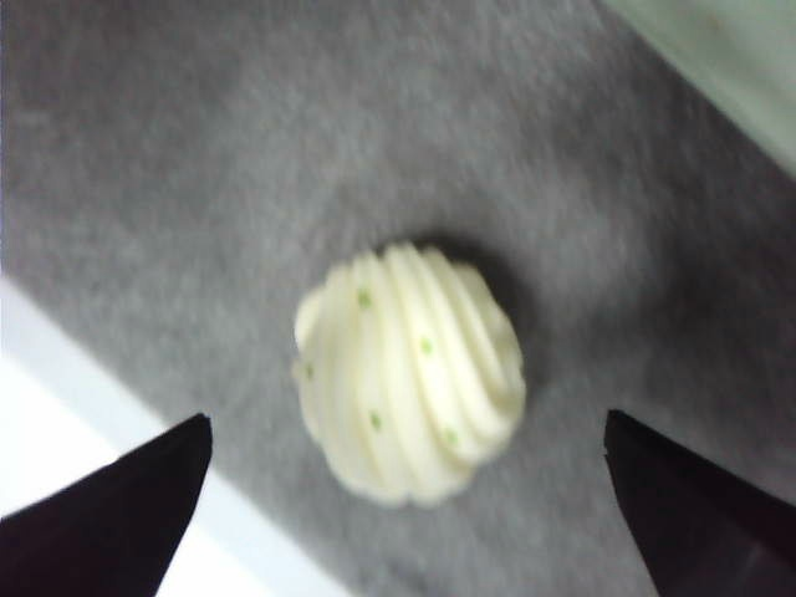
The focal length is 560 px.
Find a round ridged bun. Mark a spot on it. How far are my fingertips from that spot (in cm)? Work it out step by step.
Where the fingertips would meet: pixel (412, 431), depth: about 12.3 cm
Round ridged bun: pixel (411, 374), depth: about 11.8 cm
Ahead = object depth - fingertip depth = 11.8 - 12.3 = -0.5 cm
Right of the fingertips: about 0.0 cm
Down from the fingertips: about -1.3 cm
Total distance = sqrt(ahead^2 + right^2 + down^2) = sqrt((-0.5)^2 + 0.0^2 + (-1.3)^2) = 1.4 cm
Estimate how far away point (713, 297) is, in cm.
12.9
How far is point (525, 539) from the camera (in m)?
0.148
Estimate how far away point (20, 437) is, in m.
0.172
